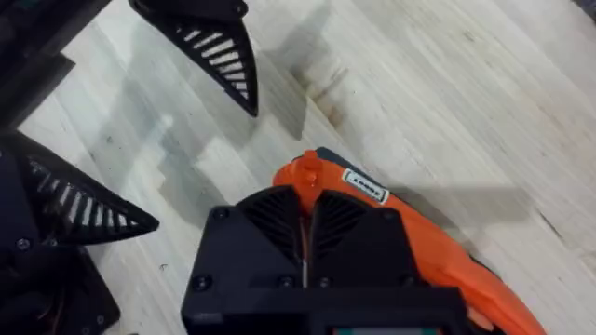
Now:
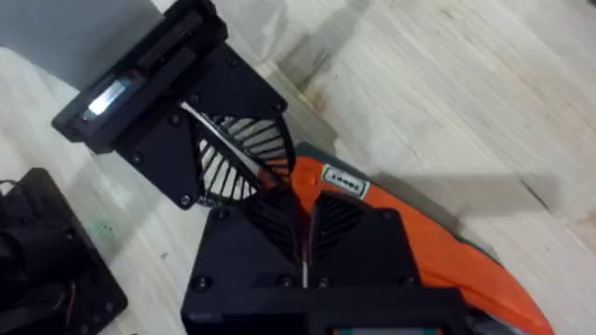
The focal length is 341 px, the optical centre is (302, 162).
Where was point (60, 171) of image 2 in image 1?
hidden
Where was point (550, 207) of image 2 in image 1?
[564, 237]
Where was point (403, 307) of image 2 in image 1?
on the gripper
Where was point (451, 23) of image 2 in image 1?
[472, 47]
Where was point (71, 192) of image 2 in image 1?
hidden
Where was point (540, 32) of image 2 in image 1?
[559, 62]
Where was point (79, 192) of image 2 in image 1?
hidden
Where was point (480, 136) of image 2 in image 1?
[497, 161]
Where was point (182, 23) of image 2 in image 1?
moved
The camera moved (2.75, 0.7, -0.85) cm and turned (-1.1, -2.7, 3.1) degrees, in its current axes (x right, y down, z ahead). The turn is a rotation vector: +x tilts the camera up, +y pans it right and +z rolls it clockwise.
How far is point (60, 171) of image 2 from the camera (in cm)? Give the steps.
Match in image 1: hidden, so can't triangulate
Depth by eye ≈ 40.2 cm
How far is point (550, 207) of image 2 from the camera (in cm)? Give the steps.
Match in image 1: (564, 237)
Lens distortion: small
Without the rotation = (564, 237) rotated by (1.1, 2.7, -3.1) degrees = (593, 218)
Disparity in x = 593 − 550 = 43 px
Pixels from centre = 593 − 302 = 291 px
Depth = (focal length × move right − pixels from centre × move ahead) ÷ disparity = (341 × 2.75 − 291 × (-0.85)) ÷ 43 = (937.75 − (-247.35)) ÷ 43 = 1185.1 ÷ 43 = 27.6 cm
